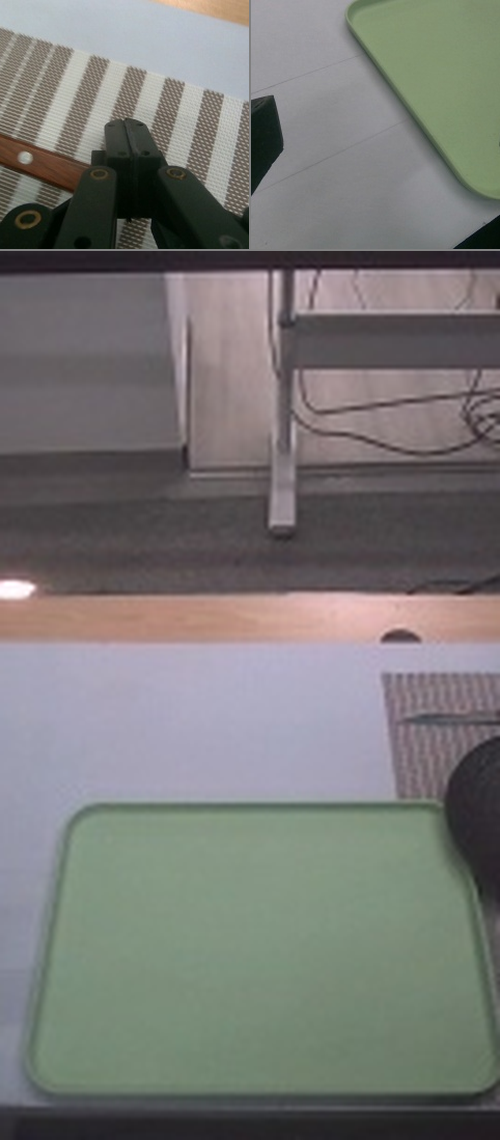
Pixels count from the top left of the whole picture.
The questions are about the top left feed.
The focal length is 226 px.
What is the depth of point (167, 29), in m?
0.139
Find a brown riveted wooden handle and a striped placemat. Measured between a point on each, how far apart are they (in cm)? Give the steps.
Brown riveted wooden handle: pixel (12, 153), depth ≈ 10.8 cm
Striped placemat: pixel (194, 119), depth ≈ 12.3 cm
Gap in the image plane ≈ 9.5 cm
Depth gap = 12.3 - 10.8 = 1.5 cm
Straight-line distance = √(gap in the image plane² + depth gap²) = √(9.5² + 1.5²) = 9.6 cm
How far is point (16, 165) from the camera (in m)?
0.107
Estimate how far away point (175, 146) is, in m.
0.119
